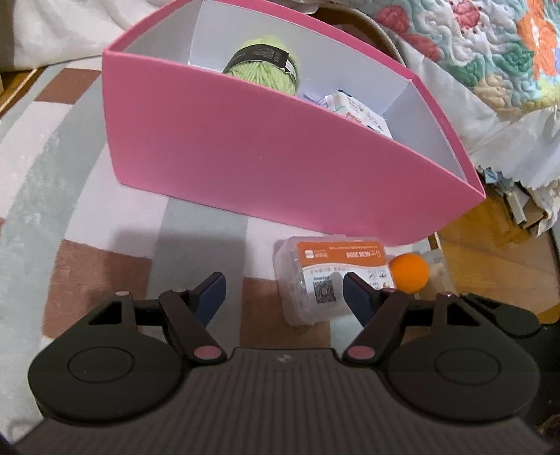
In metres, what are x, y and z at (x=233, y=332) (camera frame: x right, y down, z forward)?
(-0.031, 0.075, 0.154)

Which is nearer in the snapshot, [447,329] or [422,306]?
[447,329]

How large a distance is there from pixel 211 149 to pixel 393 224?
0.155 metres

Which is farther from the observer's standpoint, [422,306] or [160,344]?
[422,306]

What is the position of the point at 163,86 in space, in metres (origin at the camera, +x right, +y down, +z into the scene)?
(-0.056, -0.061, 0.103)

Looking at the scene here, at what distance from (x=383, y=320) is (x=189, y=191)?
14.9 cm

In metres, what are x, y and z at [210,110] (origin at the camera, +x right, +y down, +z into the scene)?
(-0.035, -0.052, 0.117)

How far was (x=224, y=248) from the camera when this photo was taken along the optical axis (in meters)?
0.181

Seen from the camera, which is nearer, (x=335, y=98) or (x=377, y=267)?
(x=377, y=267)

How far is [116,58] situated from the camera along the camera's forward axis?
3.41 inches

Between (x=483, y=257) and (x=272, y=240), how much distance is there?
1.288 feet

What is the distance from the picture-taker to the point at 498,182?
494 millimetres

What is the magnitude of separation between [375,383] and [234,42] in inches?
12.77

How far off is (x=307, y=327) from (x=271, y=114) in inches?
5.59

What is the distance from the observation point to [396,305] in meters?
0.085

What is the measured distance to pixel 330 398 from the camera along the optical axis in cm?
4.5

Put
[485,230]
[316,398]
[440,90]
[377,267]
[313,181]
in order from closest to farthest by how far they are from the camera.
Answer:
[316,398] → [313,181] → [377,267] → [440,90] → [485,230]

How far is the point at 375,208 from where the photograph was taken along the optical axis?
187 mm

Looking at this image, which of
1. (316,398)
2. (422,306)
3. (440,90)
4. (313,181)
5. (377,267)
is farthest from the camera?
(440,90)

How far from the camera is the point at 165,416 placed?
0.037m

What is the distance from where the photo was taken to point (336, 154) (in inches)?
5.57

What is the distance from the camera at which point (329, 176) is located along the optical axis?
0.518 ft

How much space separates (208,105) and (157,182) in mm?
79
